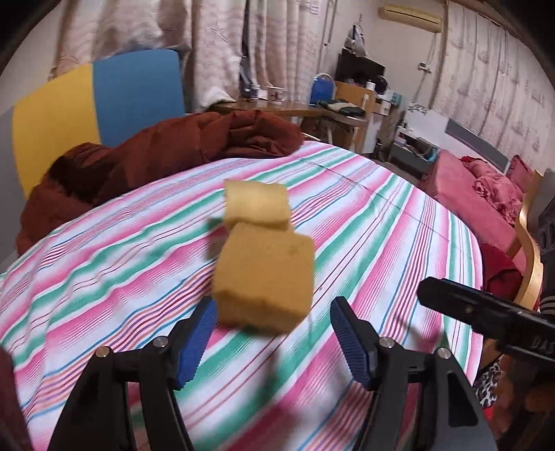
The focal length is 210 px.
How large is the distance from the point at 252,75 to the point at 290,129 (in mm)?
949

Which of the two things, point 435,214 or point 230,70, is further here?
point 230,70

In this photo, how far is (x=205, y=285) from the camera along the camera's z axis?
198mm

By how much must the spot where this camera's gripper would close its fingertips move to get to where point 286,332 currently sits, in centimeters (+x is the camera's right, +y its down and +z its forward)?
(1.2, 3.9, 3.4)

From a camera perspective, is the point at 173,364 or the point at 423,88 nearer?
the point at 173,364

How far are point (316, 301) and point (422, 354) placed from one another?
13.9cm

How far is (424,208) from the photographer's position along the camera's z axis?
375 mm

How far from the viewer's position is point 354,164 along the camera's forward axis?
1.560ft

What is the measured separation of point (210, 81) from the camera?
0.748 m

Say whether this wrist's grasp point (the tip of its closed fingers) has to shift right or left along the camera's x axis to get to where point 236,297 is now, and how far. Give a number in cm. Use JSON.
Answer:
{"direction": "left", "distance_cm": 2.5}

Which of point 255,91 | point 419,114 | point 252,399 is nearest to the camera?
point 252,399

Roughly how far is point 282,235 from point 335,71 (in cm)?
228.4

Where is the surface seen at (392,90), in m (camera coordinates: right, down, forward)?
(1.469, -1.861, 1.798)

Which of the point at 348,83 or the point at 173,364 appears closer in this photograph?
the point at 173,364

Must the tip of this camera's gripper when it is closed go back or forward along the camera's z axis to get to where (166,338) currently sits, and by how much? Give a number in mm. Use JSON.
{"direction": "back", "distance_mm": 59}

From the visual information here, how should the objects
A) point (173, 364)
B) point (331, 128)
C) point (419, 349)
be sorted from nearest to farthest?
point (173, 364) → point (419, 349) → point (331, 128)

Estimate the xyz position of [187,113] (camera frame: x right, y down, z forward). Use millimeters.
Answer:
(-370, -558, 747)

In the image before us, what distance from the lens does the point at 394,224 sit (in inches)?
12.21

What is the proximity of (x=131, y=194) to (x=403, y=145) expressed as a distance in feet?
8.629

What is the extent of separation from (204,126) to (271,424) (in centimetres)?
47.3

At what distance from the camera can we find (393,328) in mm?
177

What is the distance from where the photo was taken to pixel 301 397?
131mm

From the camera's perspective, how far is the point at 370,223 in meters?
0.302

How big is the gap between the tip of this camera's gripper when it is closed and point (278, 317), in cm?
2.8

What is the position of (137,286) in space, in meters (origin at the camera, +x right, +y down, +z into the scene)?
(-0.138, 0.045, 0.183)

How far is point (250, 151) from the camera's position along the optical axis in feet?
1.360

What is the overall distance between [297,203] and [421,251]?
0.211 m
